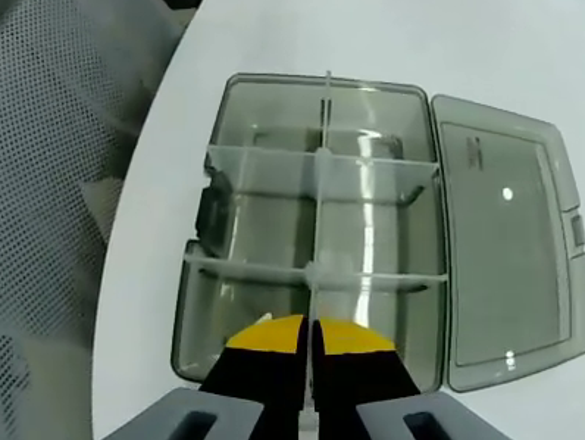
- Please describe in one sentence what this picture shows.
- The picture shows a gripper with yellow fingertips above a translucent compartment box, its lid open to the right, resting on a white surface beside a grey perforated or mesh-like material.
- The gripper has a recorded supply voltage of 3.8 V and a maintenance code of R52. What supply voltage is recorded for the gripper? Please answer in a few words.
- 3.8 V
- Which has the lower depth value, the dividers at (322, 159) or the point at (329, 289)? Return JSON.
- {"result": "dividers at (322, 159)"}
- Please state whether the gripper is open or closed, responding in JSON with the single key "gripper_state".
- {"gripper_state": "closed"}
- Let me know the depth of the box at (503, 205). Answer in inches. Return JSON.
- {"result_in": 6.0}
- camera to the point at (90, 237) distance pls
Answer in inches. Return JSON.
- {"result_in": 7.8}
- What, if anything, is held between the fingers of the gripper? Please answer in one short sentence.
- No object is visibly held between the fingers.
